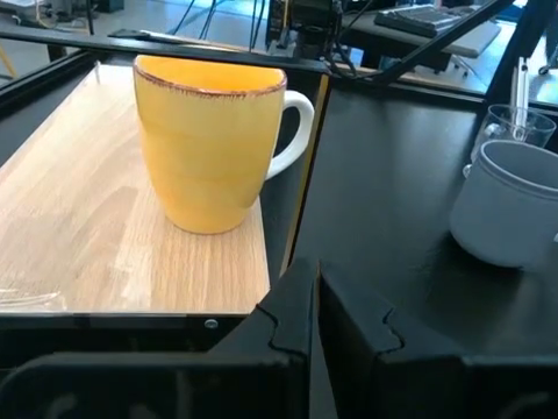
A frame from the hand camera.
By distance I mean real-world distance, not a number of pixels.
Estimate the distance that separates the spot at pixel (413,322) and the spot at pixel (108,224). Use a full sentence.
In the real scene, the spot at pixel (413,322) and the spot at pixel (108,224) are separated by 22.8 centimeters, point to point.
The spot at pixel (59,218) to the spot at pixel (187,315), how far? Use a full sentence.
From the spot at pixel (59,218) to the spot at pixel (187,315) it is 11.6 centimeters.
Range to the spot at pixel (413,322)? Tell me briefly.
The depth of the spot at pixel (413,322) is 6.7 centimeters.
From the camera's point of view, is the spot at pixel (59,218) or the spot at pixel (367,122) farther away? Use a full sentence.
Between the spot at pixel (367,122) and the spot at pixel (59,218), the greater distance from the camera belongs to the spot at pixel (367,122).
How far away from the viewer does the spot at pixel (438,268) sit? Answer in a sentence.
The distance between the camera and the spot at pixel (438,268) comes out to 33.5 centimeters.
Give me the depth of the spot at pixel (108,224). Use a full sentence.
The estimated depth of the spot at pixel (108,224) from the camera is 24.9 centimeters.
